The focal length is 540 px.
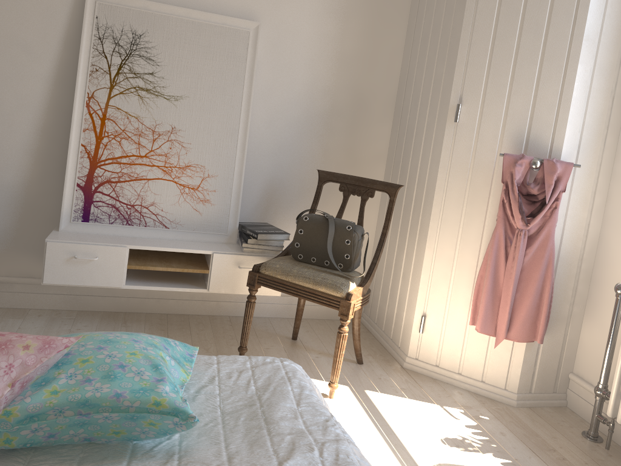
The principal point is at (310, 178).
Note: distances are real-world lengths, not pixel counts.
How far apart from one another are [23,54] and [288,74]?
1.31 metres

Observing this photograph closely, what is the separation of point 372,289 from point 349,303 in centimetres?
97

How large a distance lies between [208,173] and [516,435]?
1821 mm

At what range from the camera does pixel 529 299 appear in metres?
2.33

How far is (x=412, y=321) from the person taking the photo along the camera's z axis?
2.64 meters

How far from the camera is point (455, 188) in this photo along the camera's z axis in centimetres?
252

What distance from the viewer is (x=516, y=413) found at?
2.33m

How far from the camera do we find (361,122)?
3063 millimetres

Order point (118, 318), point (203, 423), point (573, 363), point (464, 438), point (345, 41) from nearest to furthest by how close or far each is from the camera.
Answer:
point (203, 423) < point (464, 438) < point (573, 363) < point (118, 318) < point (345, 41)

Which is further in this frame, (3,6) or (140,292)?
(140,292)

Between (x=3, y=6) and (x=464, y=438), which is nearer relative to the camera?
(x=464, y=438)

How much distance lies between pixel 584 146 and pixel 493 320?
862mm

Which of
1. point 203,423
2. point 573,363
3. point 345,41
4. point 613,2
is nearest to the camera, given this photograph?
point 203,423

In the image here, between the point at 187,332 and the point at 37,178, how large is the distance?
1064mm

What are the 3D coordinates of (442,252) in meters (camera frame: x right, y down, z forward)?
(0.63, 0.35, 2.55)

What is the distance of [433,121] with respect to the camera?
8.70ft

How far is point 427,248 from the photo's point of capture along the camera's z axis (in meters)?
2.59

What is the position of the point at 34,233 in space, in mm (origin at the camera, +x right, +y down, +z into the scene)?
(-1378, 274, 2675)

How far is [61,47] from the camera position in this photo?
260cm

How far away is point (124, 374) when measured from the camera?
0.95m

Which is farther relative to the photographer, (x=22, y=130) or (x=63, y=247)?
(x=22, y=130)

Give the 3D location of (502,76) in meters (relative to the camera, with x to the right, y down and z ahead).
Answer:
(0.86, -0.46, 2.41)

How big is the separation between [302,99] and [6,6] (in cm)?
150
